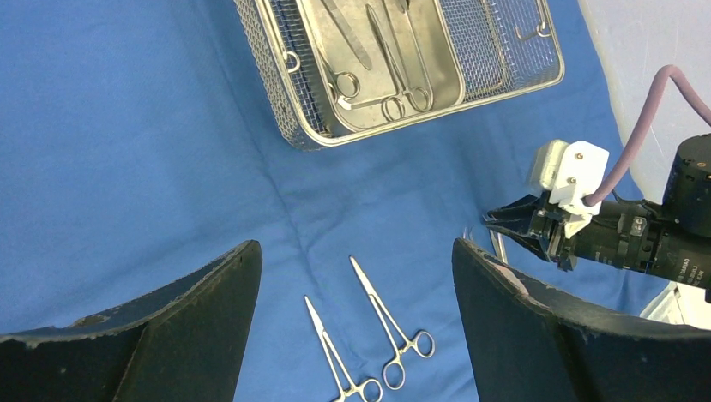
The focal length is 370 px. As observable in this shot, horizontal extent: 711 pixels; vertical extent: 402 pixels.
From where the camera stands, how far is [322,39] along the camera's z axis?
0.360 m

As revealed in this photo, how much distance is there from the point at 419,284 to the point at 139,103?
0.308 m

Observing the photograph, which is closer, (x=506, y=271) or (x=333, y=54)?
(x=506, y=271)

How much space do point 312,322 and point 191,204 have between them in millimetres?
148

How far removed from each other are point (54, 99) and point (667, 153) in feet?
2.576

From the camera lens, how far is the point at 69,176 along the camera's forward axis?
26.7 cm

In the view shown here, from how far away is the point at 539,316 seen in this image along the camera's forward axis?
0.076m

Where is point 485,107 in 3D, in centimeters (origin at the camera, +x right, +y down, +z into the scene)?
(16.2, -11.7, 46.0)

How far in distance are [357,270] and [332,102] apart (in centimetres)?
16.0

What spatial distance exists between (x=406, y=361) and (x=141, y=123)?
0.327 metres

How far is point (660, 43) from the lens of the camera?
539 millimetres

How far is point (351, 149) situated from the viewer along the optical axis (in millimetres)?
371

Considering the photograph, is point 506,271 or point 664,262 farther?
point 664,262

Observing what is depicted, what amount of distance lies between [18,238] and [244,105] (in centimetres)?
18.7

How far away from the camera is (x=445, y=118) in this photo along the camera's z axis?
0.429m

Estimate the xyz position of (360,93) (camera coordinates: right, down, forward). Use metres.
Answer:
(0.005, -0.108, 0.375)

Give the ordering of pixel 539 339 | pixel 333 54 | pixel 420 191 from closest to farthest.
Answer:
pixel 539 339 → pixel 333 54 → pixel 420 191

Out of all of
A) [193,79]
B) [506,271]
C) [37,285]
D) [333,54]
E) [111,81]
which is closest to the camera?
[506,271]

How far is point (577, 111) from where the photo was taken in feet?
1.802

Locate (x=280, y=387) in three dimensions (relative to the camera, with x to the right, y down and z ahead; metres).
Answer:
(-0.065, 0.162, 0.320)

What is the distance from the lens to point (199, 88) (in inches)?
12.29

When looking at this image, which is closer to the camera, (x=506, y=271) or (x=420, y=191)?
(x=506, y=271)

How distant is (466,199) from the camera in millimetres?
433
